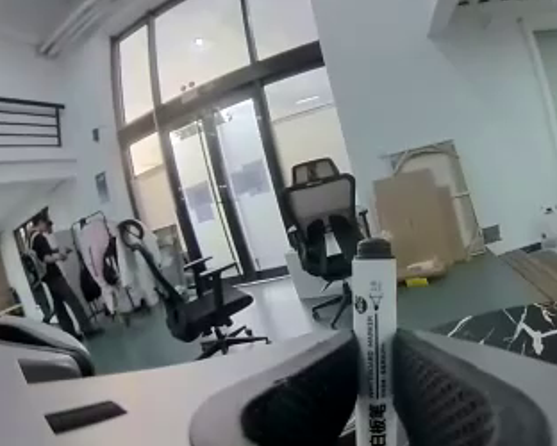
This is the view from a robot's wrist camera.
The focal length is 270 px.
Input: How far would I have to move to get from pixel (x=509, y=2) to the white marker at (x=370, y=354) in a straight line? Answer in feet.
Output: 13.4
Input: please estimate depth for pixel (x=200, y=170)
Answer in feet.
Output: 13.1
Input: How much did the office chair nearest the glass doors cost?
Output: Can't tell from a photo.
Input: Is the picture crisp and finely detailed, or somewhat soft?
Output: The picture is somewhat soft, with little fine detail in the background.
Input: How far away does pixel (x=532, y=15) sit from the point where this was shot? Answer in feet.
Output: 5.5
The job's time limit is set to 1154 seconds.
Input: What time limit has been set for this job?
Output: The time limit is 1154 seconds.
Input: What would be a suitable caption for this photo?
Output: A gripper holds a whiteboard marker in a bright, tilted view of an office with mesh-backed chairs.
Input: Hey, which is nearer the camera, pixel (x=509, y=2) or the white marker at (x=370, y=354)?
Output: white marker at (x=370, y=354)
